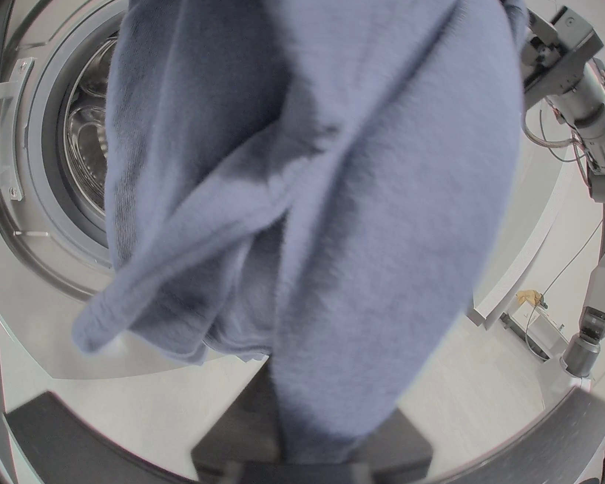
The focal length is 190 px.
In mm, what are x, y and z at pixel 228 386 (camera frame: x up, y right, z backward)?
(-337, -173, -366)

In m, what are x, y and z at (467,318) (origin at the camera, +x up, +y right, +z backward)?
(-0.653, 1.391, -1.229)

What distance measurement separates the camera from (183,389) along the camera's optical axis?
31.3 centimetres

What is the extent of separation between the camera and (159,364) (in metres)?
0.298

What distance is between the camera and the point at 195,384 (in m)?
0.336

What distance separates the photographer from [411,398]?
483 millimetres

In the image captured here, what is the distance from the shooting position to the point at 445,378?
23.56 inches

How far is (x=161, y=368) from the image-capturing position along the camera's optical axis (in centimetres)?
30.9

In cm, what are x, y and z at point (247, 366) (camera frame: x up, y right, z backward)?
(-31.9, -14.0, -42.9)

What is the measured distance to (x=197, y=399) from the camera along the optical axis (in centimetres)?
30.9

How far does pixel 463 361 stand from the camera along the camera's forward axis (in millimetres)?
728

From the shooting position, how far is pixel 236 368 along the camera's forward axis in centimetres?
41.3
